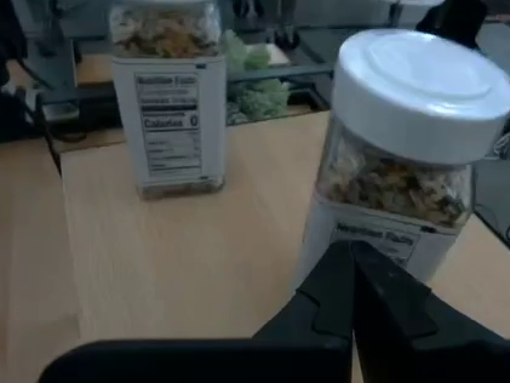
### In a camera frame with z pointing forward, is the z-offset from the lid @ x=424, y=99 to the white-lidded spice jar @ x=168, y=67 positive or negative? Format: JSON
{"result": "positive"}

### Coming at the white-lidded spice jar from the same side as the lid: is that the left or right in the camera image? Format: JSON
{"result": "right"}

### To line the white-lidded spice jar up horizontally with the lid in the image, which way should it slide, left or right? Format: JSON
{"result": "right"}

